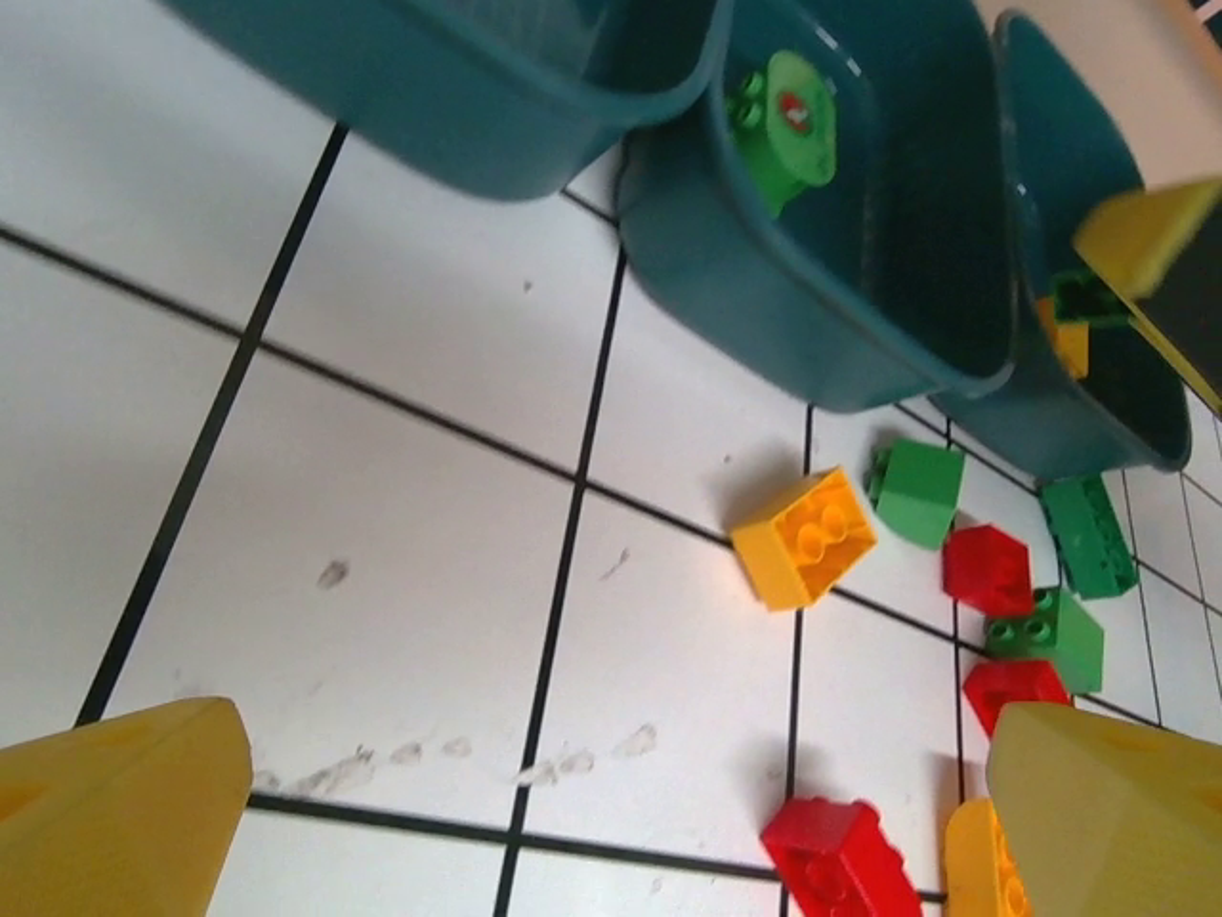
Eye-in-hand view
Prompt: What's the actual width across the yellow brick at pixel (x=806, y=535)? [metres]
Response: roughly 0.034 m

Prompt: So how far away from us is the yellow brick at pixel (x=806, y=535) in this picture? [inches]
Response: Its depth is about 10.0 in.

